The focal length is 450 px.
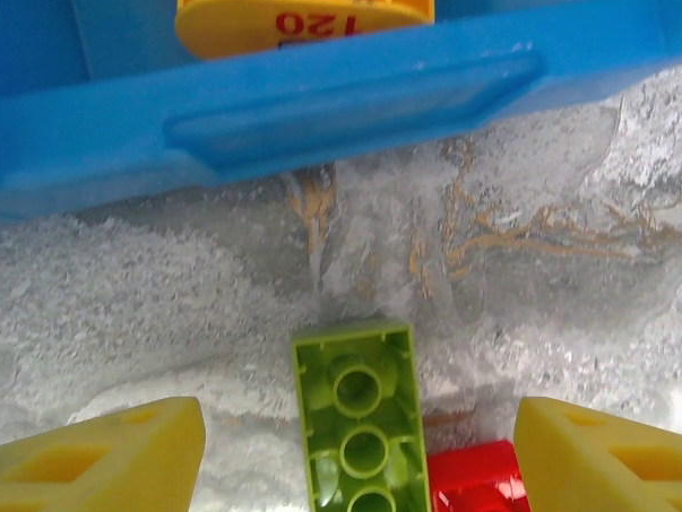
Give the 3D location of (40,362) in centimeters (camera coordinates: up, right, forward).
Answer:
(-3.0, -8.5, 12.6)

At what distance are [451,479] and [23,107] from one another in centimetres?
12.8

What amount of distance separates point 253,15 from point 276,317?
8.0 cm

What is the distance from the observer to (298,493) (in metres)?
0.134

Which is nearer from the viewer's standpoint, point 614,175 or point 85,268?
point 85,268

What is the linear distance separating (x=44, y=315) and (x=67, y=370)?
0.054 ft

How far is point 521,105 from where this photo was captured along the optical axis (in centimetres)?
10.4

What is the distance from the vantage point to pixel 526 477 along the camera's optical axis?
3.41 inches

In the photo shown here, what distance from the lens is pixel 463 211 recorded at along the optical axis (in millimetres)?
142

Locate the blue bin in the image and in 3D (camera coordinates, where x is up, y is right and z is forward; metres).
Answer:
(326, 112), at (0.027, -0.003, 0.084)

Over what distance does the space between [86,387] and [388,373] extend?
86 millimetres

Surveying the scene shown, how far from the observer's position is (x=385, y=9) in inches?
3.75

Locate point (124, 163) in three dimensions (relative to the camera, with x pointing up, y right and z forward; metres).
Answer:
(0.017, -0.039, 0.080)

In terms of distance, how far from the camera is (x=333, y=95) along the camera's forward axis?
81 mm

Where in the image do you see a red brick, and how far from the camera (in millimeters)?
(477, 493), 118 millimeters

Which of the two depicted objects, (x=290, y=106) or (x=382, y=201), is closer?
(x=290, y=106)

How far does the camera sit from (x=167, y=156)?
82 millimetres

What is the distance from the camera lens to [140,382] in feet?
0.423

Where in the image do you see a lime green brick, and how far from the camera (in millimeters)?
(357, 436), 118 millimeters

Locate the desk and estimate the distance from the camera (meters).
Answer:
(573, 277), 0.146 meters

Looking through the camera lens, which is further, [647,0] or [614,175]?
[614,175]
